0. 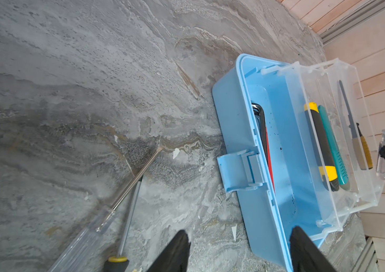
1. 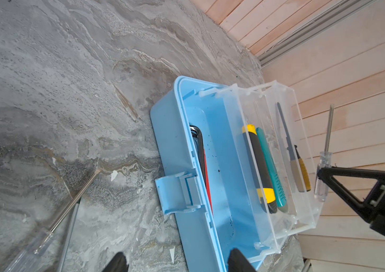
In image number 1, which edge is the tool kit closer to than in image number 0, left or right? left
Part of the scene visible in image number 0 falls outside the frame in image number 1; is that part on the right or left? left
